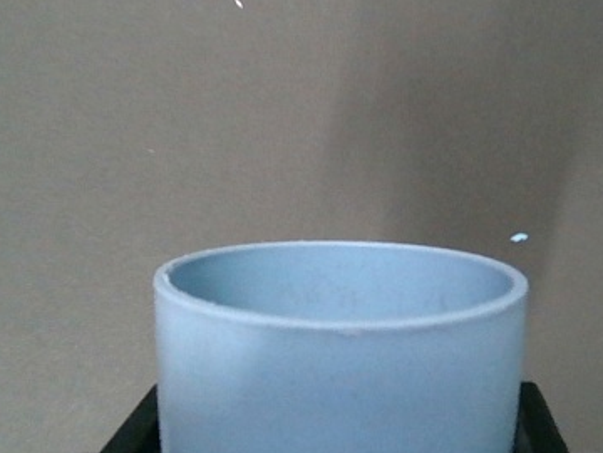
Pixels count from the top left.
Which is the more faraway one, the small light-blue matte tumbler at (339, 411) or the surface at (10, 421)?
The surface at (10, 421)
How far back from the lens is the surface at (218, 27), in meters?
0.277 meters
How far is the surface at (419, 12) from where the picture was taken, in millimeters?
274 millimeters
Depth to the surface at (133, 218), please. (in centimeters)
28.9 centimeters
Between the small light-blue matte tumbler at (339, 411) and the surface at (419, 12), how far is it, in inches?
8.3 inches
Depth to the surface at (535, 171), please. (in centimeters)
28.2 centimeters
